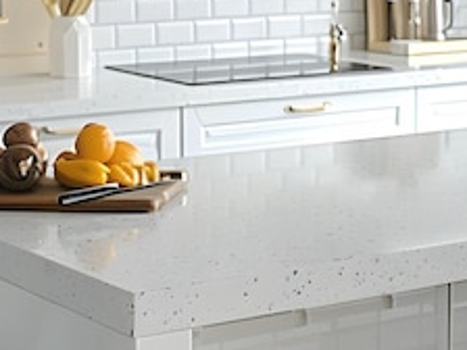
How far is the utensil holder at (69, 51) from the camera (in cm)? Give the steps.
Opposite edges: (72, 16), (73, 79)
Actual size ≈ 19.6 cm
Apparent size = √((73 - 72)² + (79 - 16)²) = 63 px
Focal length ≈ 1680 px
Depth = focal length × actual size / apparent size = 1680 × 19.6 / 63 = 522.7 cm
